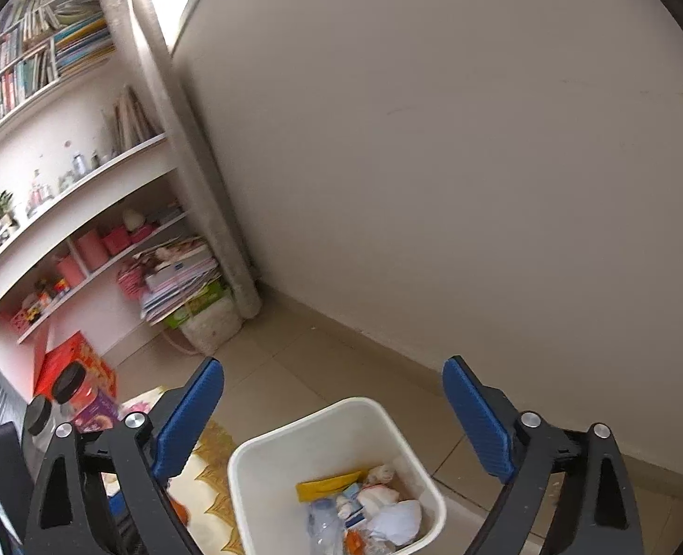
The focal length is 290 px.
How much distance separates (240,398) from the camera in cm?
75.4

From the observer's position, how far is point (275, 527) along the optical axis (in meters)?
0.288

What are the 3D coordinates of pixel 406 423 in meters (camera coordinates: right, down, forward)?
(0.146, 0.324, 0.570)

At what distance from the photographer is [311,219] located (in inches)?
24.62

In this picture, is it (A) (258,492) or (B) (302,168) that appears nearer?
(A) (258,492)

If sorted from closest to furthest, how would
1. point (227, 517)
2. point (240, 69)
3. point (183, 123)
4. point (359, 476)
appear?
point (227, 517)
point (359, 476)
point (240, 69)
point (183, 123)

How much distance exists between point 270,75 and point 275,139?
0.482 ft

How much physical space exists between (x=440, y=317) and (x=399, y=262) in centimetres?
12.2

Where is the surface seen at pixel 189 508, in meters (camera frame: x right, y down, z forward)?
(-0.203, 0.310, 0.250)

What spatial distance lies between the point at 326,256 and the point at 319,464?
17.27 inches

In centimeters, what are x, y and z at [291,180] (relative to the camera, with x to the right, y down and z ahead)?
(-10.9, -21.3, 59.8)

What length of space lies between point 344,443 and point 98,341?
1280mm

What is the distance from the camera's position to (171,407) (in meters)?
0.074

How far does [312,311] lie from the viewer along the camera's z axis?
0.890m

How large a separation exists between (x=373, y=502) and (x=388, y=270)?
409mm

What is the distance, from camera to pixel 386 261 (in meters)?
0.513

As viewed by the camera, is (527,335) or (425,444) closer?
(527,335)

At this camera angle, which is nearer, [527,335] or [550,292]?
[550,292]

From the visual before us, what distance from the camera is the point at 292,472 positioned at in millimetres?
374

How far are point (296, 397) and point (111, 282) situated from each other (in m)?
0.989

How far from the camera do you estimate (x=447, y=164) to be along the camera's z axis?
1.052 feet

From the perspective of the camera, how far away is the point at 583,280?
0.249 metres

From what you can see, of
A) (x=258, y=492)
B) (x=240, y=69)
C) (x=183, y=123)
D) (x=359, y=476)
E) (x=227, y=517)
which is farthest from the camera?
(x=183, y=123)
